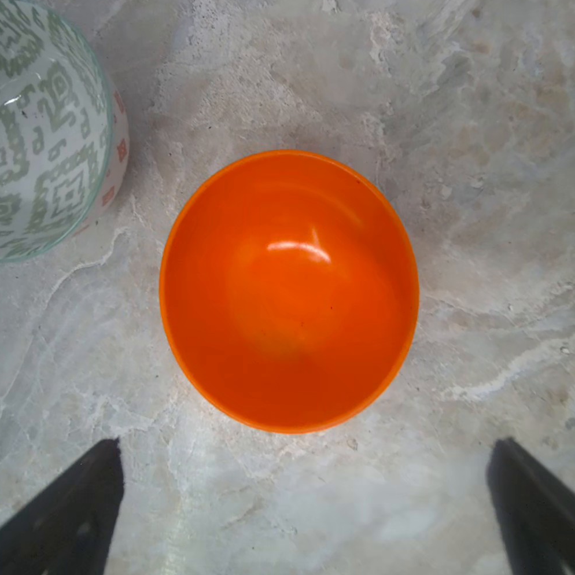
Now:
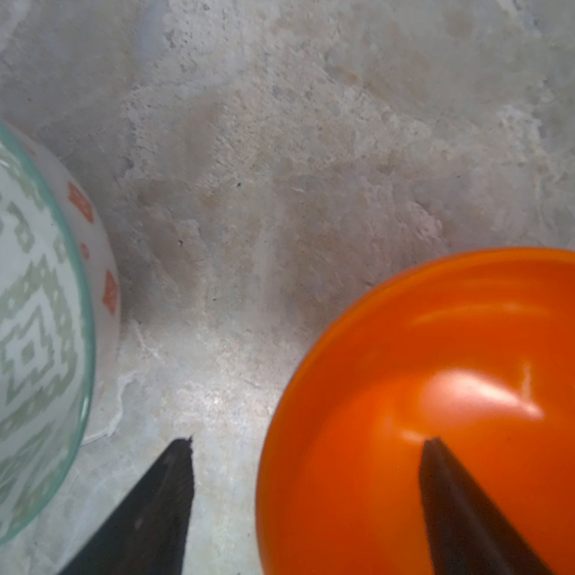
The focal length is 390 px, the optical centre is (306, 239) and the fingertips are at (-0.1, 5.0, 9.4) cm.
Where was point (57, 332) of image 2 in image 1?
[88, 187]
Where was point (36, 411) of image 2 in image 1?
[65, 223]
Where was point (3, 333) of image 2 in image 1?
[59, 182]
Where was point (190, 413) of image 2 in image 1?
[151, 260]
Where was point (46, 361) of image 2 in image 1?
[78, 201]
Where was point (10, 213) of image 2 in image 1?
[81, 114]
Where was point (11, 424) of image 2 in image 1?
[50, 227]
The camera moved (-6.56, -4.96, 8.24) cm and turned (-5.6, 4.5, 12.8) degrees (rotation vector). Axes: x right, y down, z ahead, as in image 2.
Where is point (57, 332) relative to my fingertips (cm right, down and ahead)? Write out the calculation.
Match in image 1: (88, 187)
Lens distortion: small, but non-square pixels can throw off triangulation
Estimated depth ≈ 13.5 cm
Right of the camera ≈ -8.6 cm
Down from the camera ≈ 3.0 cm
From the fingertips = (right, down, depth) - fingertips = (-8.6, 3.0, 13.5) - (-0.1, 5.0, 9.4) = (-8.5, -2.0, 4.1) cm
Between the fingers? no
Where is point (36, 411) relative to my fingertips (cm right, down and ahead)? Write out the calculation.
Match in image 1: (65, 223)
Lens distortion: small
With the camera's turn undone = (65, 223) rotated by (5.6, -4.5, -12.8) degrees = (18, 244)
Shift in y = 244 - 411 = -167 px
Pixels from centre = 244 - 239 = 5 px
Depth = (focal length × move down - pixels from centre × move ahead) / shift = (390 × (-4.96) - 5 × 8.24) / (-167) = (-1934.4 - 41.2) / (-167) = -1975.6 / (-167) = 11.8 cm
Right of the camera ≈ -8.2 cm
Down from the camera ≈ 4.9 cm
From the fingertips = (right, down, depth) - fingertips = (-8.2, 4.9, 11.8) - (-0.1, 5.0, 9.4) = (-8.1, -0.1, 2.4) cm
Between the fingers? no
